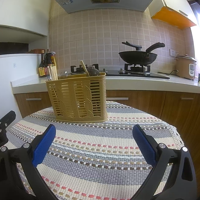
Is distance camera to the white countertop @ (141, 83) smaller than 20 centimetres?
(A) Yes
(B) No
B
If I'm looking through this camera, how far away is the black wok @ (137, 57)?
(A) 121 centimetres
(B) 82 centimetres
(C) 56 centimetres
C
What's the camera depth reading for the spot at (124, 176)?
(A) 13 centimetres
(B) 54 centimetres
(C) 27 centimetres
(D) 6 centimetres
A
What distance separates the spot at (116, 110) from the camera?
(A) 23 centimetres
(B) 36 centimetres
(C) 56 centimetres
B
